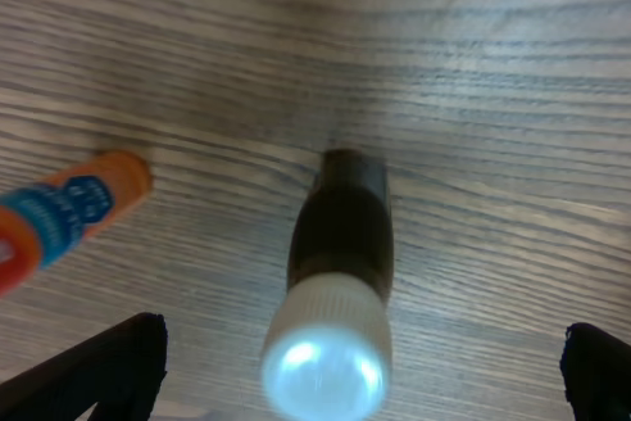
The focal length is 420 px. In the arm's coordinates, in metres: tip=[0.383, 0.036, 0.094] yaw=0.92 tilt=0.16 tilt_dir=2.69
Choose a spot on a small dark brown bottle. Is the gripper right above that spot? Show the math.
Small dark brown bottle: at (326, 352)
Spot straight below the gripper: (359, 338)
Offset right in the picture ≈ -0.006 m
Offset up in the picture ≈ 0.003 m
Picture right, in the arm's axes = (cos(yaw), sin(yaw)) = (cos(0.92), sin(0.92)) = (0.606, 0.796)
Picture up, in the arm's axes = (-sin(yaw), cos(yaw)) = (-0.796, 0.606)
Move = offset right · picture right + offset up · picture up = -0.006 · (0.606, 0.796) + 0.003 · (-0.796, 0.606) = (-0.006, -0.003) m
New position = tip + move = (0.383, 0.036) + (-0.006, -0.003) = (0.377, 0.033) m
Length of the move = √((-0.006)² + (-0.003)²) = 0.007 m
Lined up (within 0.02 m)? 0.007 < 0.02, so yes
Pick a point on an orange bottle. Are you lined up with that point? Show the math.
Orange bottle: at (16, 232)
Spot straight below the gripper: (359, 338)
Offset right in the picture ≈ -0.103 m
Offset up in the picture ≈ 0.010 m
Picture right, in the arm's axes = (cos(yaw), sin(yaw)) = (cos(0.92), sin(0.92)) = (0.606, 0.796)
Picture up, in the arm's axes = (-sin(yaw), cos(yaw)) = (-0.796, 0.606)
Move = offset right · picture right + offset up · picture up = -0.103 · (0.606, 0.796) + 0.010 · (-0.796, 0.606) = (-0.070, -0.076) m
New position = tip + move = (0.383, 0.036) + (-0.070, -0.076) = (0.313, -0.040) m
Length of the move = √((-0.070)² + (-0.076)²) = 0.103 m
Lined up (within 0.02 m)? 0.103 ≥ 0.02, so no
